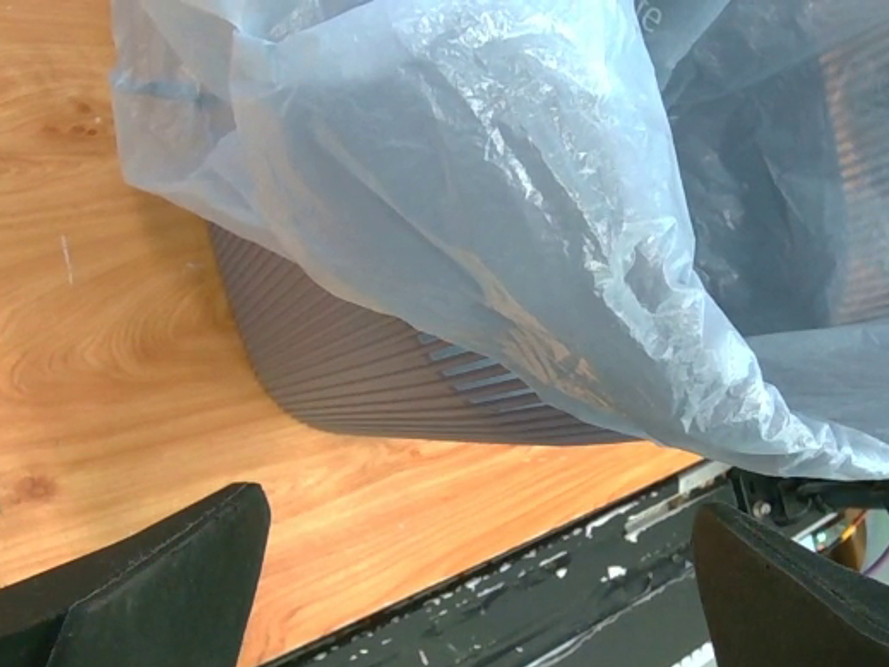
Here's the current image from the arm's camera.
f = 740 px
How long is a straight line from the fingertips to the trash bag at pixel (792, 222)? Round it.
About 9 inches

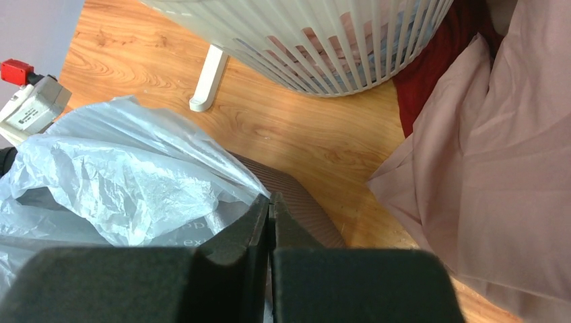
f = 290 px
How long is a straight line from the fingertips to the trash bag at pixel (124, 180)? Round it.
About 3 inches

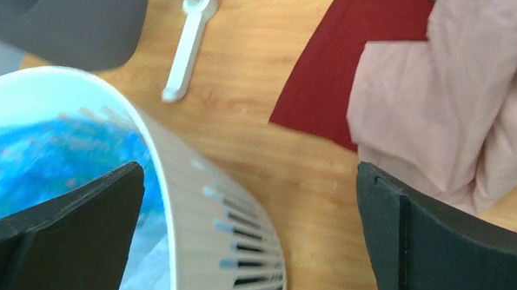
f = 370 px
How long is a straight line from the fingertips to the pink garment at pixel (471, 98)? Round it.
About 7 inches

